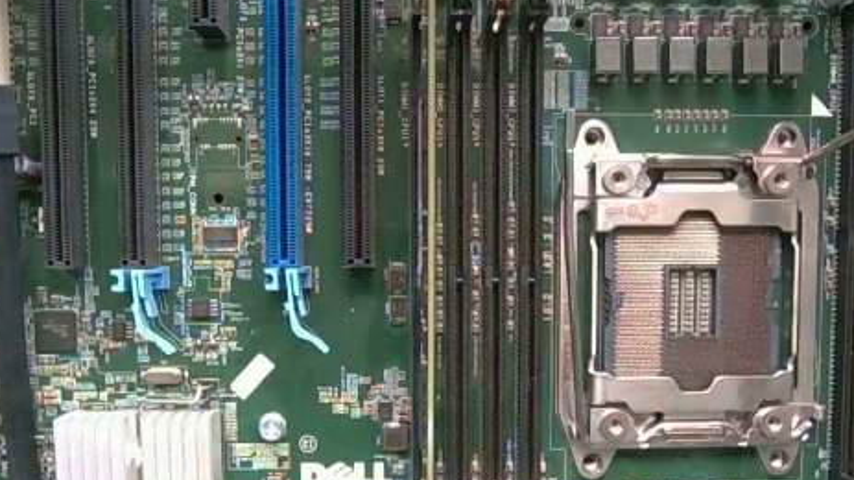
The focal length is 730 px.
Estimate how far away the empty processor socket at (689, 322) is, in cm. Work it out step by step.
Real span ~ 8.3 cm
Endpoints: (689, 157), (689, 447)
Span in the image = 447 - 157 = 290 px
Distance = focal length * real span / span in the image = 730 * 8.3 / 290 = 20.9 cm
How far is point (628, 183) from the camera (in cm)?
20.3
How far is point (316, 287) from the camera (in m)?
0.209
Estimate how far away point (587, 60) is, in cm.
20.7
